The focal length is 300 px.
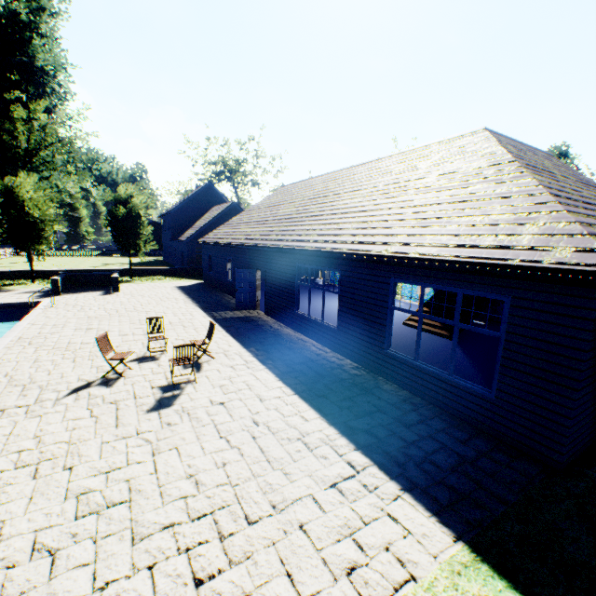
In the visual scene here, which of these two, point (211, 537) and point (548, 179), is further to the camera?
point (548, 179)

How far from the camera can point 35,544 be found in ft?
12.0

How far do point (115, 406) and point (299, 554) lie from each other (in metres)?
5.12

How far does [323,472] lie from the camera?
493 cm

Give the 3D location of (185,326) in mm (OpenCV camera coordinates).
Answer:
(-4807, 1217, 12766)

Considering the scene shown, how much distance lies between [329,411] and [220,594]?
3904mm

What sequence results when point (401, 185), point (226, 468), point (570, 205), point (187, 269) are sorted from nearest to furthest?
point (226, 468) → point (570, 205) → point (401, 185) → point (187, 269)

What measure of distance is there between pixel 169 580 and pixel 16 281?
28098mm

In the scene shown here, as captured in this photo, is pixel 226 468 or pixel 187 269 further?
pixel 187 269

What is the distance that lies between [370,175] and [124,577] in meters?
14.2

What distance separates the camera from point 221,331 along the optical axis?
12.3 meters

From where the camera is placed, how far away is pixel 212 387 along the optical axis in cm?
761

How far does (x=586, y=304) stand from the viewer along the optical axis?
4637 mm

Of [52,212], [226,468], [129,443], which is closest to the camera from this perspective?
[226,468]

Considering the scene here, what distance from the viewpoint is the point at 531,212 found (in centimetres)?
595

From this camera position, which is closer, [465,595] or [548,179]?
[465,595]

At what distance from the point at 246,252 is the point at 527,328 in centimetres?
1385

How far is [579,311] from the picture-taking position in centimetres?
471

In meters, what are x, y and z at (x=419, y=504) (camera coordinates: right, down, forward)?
(1.79, 3.04, 4.39)

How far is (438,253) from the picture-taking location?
6.57 meters

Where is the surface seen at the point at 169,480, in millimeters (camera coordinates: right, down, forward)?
(-2011, 2859, 4680)

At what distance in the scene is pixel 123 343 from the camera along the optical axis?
10.5m

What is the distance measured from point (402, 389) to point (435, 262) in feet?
11.3
